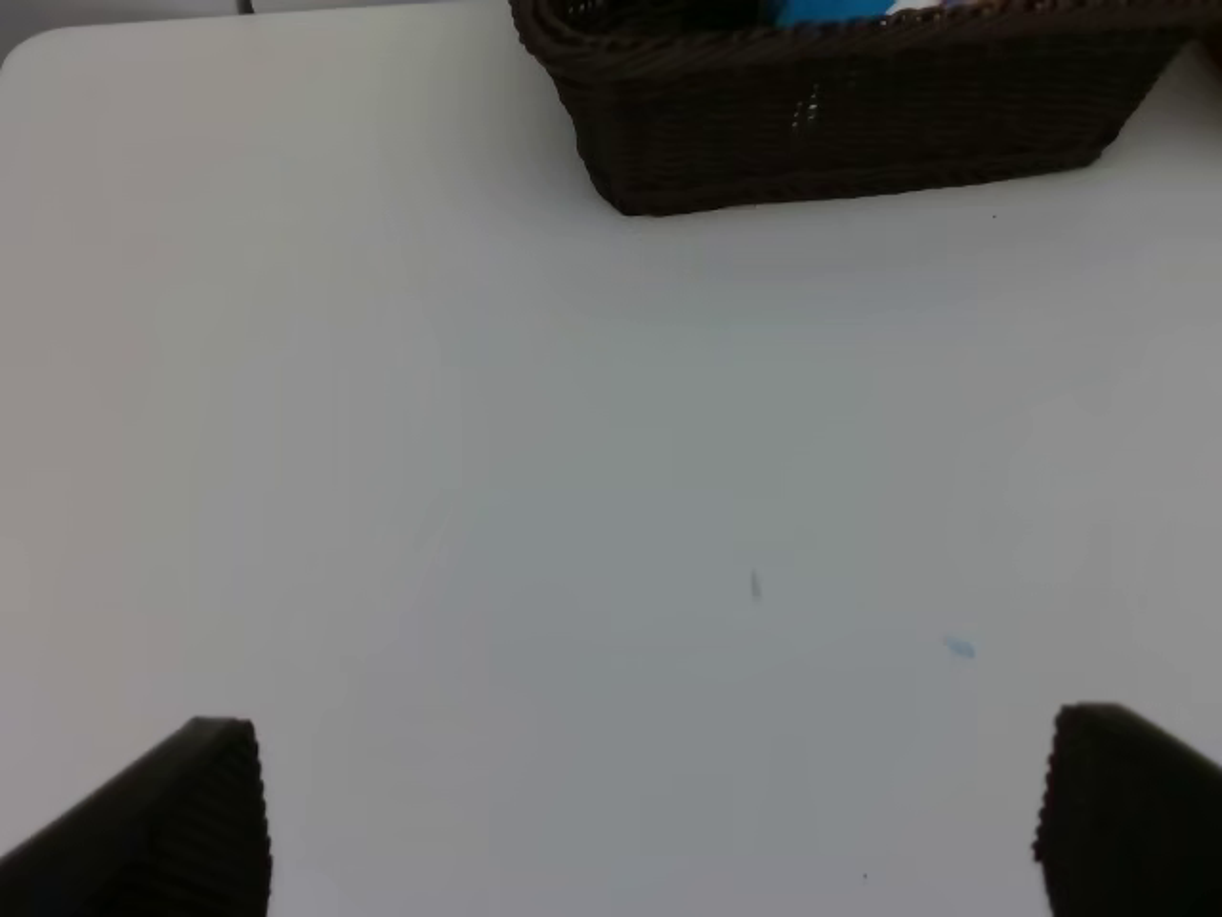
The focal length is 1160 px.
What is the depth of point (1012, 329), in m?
0.500
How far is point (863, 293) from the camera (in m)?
0.515
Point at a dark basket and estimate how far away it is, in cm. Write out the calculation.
Pixel: (862, 115)
Endpoints: (566, 107), (1137, 107)
Size in pixels = 1137 − 566 = 571 px
True size ≈ 25.1 cm
Distance = focal length × true size / size in pixels = 1160 × 25.1 / 571 = 51.0 cm
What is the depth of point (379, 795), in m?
0.387
